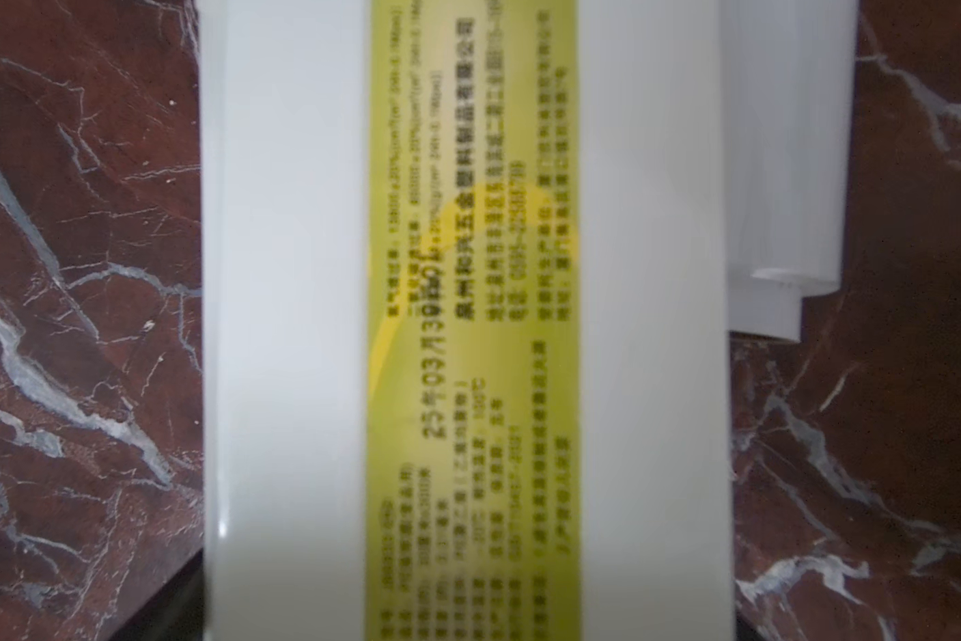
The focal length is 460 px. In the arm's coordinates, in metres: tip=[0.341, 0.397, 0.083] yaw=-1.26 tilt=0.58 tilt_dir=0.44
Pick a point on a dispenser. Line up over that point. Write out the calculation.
Dispenser: at (289, 242)
Spot straight below the gripper: (434, 562)
Offset right in the picture ~ -0.017 m
Offset up in the picture ~ 0.054 m
Picture right, in the arm's axes = (cos(yaw), sin(yaw)) = (cos(-1.26), sin(-1.26)) = (0.306, -0.952)
Picture up, in the arm's axes = (-sin(yaw), cos(yaw)) = (0.952, 0.306)
Move = offset right * picture right + offset up * picture up = -0.017 * (0.306, -0.952) + 0.054 * (0.952, 0.306) = (0.046, 0.033) m
Goal = tip + move = (0.341, 0.397) + (0.046, 0.033) = (0.387, 0.430) m
Distance to move = sqrt(0.046**2 + 0.033**2) = 0.057 m
Lined up to begin with (within 0.02 m)? 0.057 >= 0.02, so no
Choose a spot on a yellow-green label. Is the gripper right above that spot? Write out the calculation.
Yellow-green label: at (472, 313)
Spot straight below the gripper: (434, 562)
Offset right in the picture ~ 0.008 m
Offset up in the picture ~ 0.046 m
Picture right, in the arm's axes = (cos(yaw), sin(yaw)) = (cos(-1.26), sin(-1.26)) = (0.306, -0.952)
Picture up, in the arm's axes = (-sin(yaw), cos(yaw)) = (0.952, 0.306)
Move = offset right * picture right + offset up * picture up = 0.008 * (0.306, -0.952) + 0.046 * (0.952, 0.306) = (0.046, 0.006) m
Goal = tip + move = (0.341, 0.397) + (0.046, 0.006) = (0.387, 0.403) m
Distance to move = sqrt(0.046**2 + 0.006**2) = 0.046 m
Lined up (within 0.02 m)? 0.046 >= 0.02, so no
